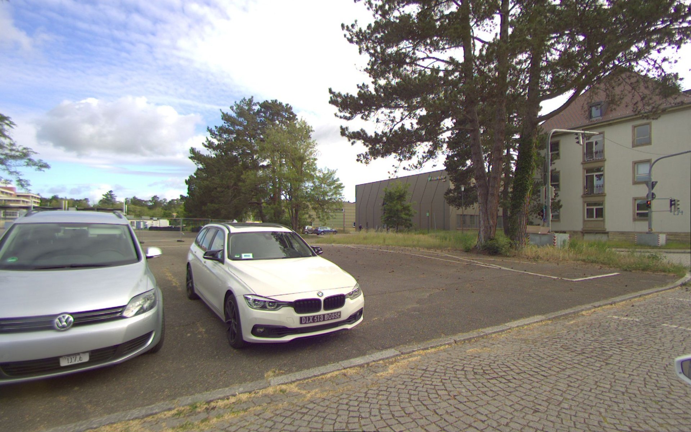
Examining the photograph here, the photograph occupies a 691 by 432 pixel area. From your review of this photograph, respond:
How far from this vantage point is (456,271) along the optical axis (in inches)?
404

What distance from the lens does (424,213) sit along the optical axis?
196 feet

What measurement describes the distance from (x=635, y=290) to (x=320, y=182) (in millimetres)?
37209

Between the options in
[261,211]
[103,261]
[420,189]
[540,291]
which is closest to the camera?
[103,261]

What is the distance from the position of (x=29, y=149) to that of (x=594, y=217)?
45.3 meters

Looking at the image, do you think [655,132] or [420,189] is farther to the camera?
[420,189]

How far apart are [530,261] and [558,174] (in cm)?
3397

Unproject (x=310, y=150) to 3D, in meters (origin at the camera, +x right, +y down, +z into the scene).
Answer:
(-4.49, -7.82, 42.26)

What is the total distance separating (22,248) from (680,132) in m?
44.4

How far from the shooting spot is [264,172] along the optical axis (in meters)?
47.4

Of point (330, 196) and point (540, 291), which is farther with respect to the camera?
point (330, 196)

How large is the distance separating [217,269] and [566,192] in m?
44.3

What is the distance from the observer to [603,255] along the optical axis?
14.1m

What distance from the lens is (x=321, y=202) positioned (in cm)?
4417

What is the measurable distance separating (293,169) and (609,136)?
113 ft

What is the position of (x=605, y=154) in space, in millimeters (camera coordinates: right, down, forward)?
(26743, -6354, 36847)

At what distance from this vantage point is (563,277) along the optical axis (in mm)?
9693

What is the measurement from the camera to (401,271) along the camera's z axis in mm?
10116

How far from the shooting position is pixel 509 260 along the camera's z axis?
13.1 m

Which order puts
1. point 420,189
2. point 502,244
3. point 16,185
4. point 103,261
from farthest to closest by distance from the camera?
point 420,189
point 502,244
point 16,185
point 103,261

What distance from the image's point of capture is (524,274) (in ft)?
32.9

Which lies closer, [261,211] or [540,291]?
[540,291]

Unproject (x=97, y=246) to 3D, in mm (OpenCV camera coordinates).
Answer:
(-3614, 390, 5109)
